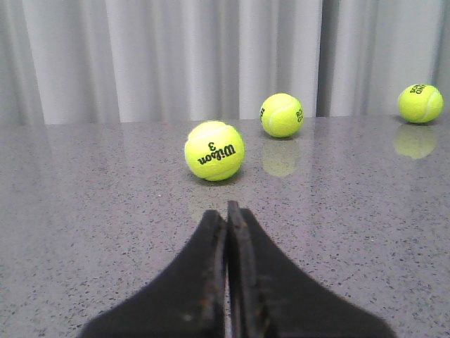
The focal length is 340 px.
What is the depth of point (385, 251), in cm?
26.7
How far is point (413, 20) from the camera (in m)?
0.616
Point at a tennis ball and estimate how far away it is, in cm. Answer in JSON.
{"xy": [214, 148], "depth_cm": 36.5}
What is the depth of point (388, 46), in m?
0.646
